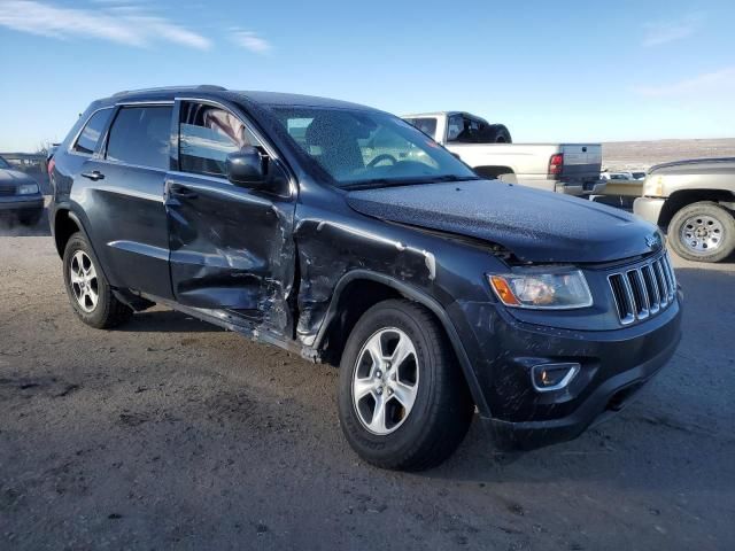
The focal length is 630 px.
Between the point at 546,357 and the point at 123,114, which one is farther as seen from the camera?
the point at 123,114

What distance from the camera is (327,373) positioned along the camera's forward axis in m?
4.34

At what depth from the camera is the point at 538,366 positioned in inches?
104

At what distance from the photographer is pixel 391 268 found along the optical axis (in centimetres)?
297

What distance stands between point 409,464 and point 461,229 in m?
1.13

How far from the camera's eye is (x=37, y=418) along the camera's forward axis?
357 centimetres

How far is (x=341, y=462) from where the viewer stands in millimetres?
3180

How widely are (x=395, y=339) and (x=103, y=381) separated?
2.16 metres

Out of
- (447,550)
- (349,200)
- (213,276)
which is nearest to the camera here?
(447,550)

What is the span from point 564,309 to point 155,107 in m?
3.29

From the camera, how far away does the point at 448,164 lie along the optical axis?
175 inches

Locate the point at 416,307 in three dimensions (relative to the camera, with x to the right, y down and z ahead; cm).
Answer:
(23, 15, 297)

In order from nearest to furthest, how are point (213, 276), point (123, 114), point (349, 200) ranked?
point (349, 200) < point (213, 276) < point (123, 114)

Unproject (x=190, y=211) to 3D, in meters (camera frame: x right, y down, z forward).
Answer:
(-1.13, -0.40, 3.99)

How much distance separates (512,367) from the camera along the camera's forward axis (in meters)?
2.64

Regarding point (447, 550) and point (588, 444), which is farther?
point (588, 444)

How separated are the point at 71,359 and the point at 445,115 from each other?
9107 millimetres

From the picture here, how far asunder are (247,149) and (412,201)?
98 cm

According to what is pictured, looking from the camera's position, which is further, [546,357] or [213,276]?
[213,276]

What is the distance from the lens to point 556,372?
268 cm

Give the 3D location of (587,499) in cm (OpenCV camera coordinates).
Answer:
(101, 103, 288)

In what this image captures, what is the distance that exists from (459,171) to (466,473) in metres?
2.15

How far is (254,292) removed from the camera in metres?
3.70
